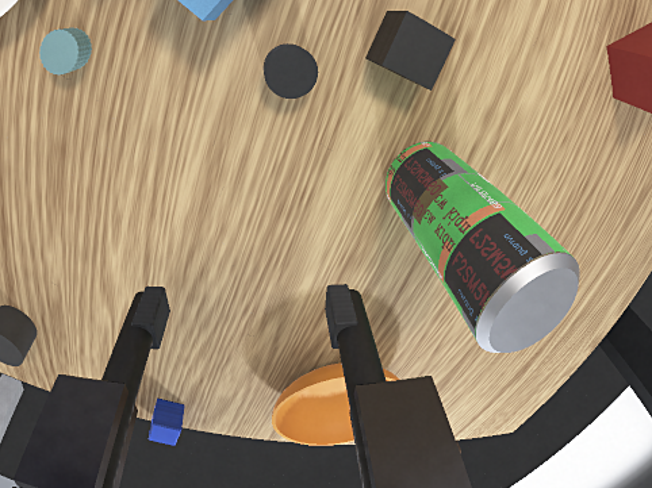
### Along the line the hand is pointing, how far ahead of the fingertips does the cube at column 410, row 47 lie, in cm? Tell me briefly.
The axial distance from the jaws to the cube at column 410, row 47 is 8.4 cm.

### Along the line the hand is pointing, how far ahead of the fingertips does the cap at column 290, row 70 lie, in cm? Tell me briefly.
The axial distance from the jaws to the cap at column 290, row 70 is 9.4 cm.

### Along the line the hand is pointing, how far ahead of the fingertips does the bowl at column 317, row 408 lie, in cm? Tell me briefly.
The axial distance from the jaws to the bowl at column 317, row 408 is 11.1 cm.

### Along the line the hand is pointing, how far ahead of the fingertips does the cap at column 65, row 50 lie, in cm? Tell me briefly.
The axial distance from the jaws to the cap at column 65, row 50 is 9.1 cm.

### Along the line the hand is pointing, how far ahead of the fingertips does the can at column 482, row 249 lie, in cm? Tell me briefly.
The axial distance from the jaws to the can at column 482, row 249 is 0.7 cm.

